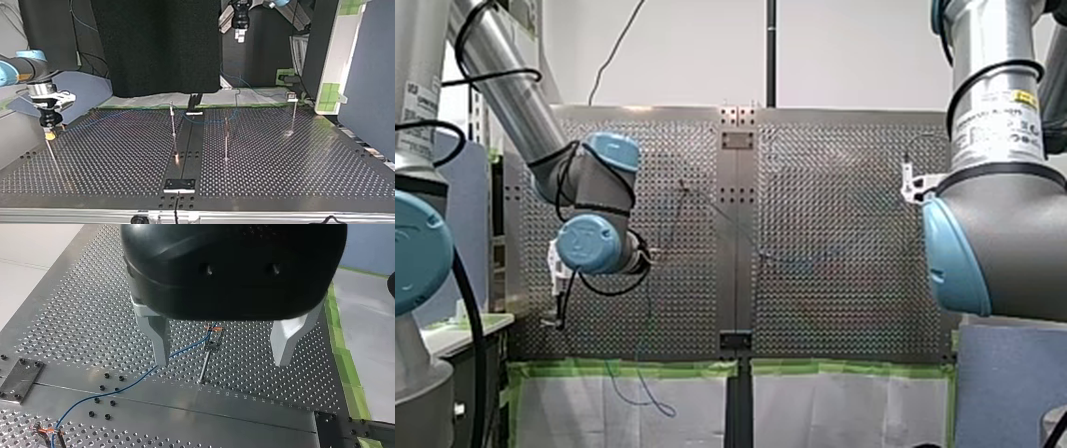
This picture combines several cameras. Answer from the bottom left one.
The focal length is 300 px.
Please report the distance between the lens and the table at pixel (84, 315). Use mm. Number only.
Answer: 745
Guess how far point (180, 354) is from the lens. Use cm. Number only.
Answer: 70.6
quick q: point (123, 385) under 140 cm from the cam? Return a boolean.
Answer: true
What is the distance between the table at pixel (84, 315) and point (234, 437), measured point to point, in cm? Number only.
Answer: 45.5
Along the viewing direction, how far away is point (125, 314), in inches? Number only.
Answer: 30.3
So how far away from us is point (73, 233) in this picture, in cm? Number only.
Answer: 166.8
